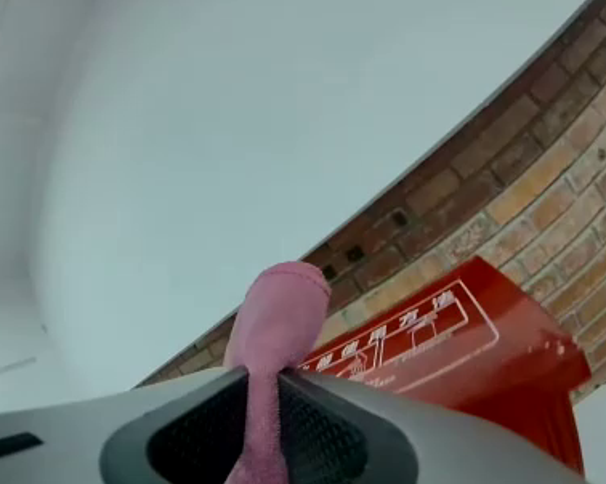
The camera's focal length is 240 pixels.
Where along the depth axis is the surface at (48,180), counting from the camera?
965 millimeters

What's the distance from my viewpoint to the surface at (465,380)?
125 millimeters

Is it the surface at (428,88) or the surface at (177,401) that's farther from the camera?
the surface at (428,88)

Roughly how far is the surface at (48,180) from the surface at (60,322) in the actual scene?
996 millimeters

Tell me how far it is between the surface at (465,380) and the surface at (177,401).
159 millimeters

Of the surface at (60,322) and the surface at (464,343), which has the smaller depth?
the surface at (464,343)

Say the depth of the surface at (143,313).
663 millimeters

